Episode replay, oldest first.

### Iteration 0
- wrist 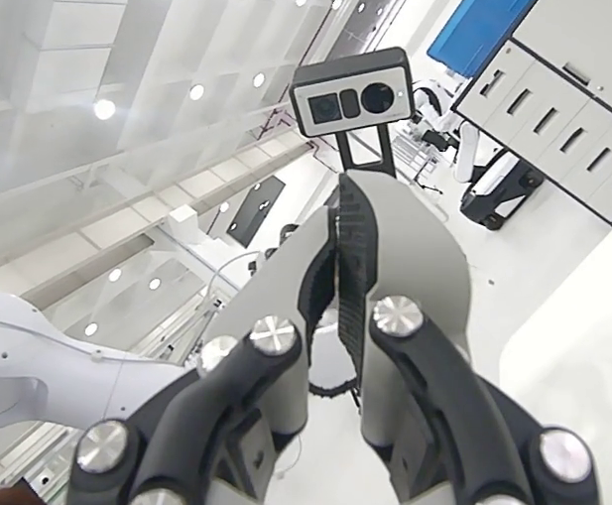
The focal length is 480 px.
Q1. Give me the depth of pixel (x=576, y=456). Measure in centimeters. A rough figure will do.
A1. 7

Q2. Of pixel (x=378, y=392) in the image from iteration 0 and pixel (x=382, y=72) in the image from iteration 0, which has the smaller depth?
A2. pixel (x=378, y=392) in the image from iteration 0


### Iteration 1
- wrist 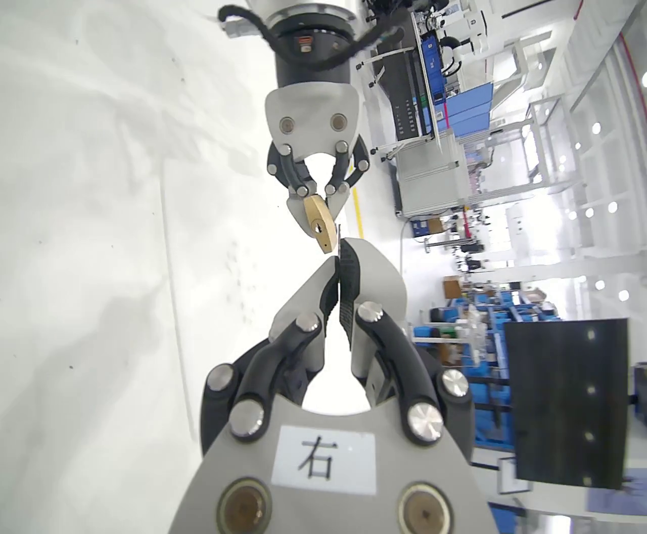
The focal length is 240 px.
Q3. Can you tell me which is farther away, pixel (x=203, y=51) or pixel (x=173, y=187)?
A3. pixel (x=203, y=51)


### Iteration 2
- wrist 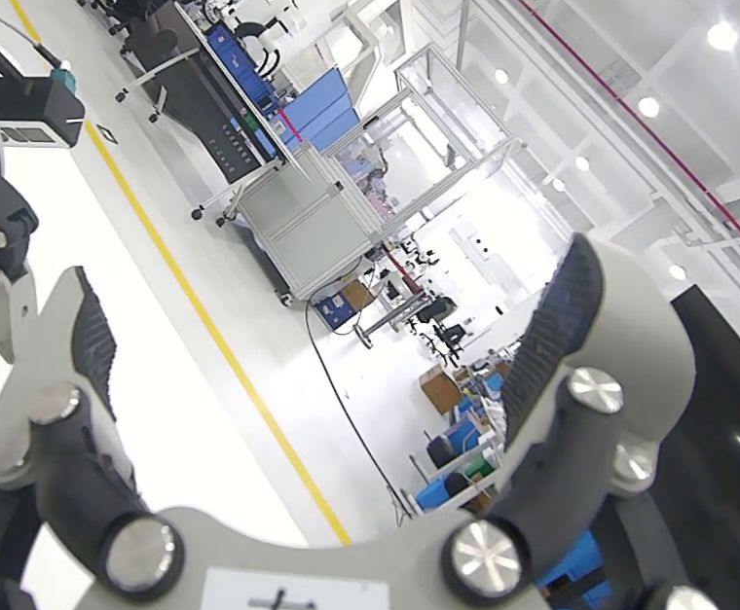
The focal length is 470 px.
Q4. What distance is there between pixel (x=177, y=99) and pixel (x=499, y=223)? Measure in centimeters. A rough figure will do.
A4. 420

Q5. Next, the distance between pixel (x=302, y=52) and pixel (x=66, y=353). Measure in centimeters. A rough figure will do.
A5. 606

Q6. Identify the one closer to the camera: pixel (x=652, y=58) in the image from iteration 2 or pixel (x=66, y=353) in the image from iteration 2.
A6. pixel (x=66, y=353) in the image from iteration 2

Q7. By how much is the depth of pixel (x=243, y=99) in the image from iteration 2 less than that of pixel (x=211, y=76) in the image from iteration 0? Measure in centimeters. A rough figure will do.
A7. 233

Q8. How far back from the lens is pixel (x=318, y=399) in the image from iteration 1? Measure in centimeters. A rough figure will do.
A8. 40

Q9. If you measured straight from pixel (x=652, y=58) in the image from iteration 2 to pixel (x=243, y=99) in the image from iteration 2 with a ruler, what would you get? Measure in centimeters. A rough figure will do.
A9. 369

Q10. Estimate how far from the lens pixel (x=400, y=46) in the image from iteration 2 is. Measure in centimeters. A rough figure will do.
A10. 590

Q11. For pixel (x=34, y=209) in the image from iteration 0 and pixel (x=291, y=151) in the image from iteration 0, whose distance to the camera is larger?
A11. pixel (x=291, y=151) in the image from iteration 0

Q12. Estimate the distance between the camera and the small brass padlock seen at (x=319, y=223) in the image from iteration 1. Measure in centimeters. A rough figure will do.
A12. 18

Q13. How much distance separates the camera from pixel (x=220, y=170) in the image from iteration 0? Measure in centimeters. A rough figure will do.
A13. 600

